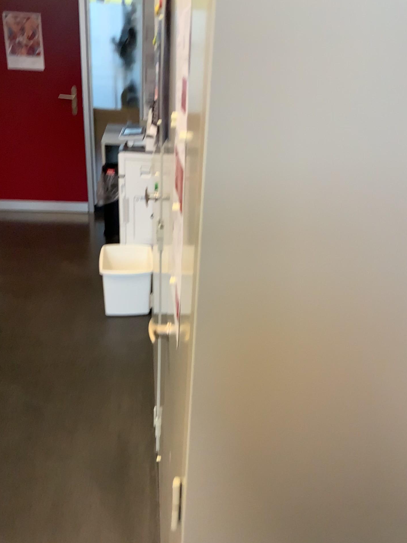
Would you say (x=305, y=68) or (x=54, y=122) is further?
(x=54, y=122)

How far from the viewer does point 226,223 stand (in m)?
0.41

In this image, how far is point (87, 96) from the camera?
13.3ft

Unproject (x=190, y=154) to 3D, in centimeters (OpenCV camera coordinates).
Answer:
(-2, -13, 52)

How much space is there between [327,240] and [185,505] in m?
0.38

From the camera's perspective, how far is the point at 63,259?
3387mm

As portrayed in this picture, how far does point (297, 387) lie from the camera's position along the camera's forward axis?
1.60ft

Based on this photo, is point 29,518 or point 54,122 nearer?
point 29,518

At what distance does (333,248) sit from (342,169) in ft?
0.24

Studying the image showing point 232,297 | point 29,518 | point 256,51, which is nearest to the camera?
point 256,51

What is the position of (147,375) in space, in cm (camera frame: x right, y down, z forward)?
(-28, 51, 225)

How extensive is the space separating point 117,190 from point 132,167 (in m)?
0.61

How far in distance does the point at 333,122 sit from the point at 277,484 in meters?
0.44

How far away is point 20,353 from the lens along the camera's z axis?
2365mm

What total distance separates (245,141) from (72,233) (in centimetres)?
366

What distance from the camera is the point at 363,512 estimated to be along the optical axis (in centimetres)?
63

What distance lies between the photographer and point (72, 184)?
4378 millimetres

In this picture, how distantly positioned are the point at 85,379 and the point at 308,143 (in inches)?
80.5

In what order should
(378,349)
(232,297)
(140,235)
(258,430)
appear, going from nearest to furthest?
(232,297), (378,349), (258,430), (140,235)

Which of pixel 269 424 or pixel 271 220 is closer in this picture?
pixel 271 220

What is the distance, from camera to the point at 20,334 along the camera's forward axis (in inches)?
99.1

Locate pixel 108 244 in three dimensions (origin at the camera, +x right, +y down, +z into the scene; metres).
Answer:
(-0.75, -0.21, 3.59)

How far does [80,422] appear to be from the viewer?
6.45 feet
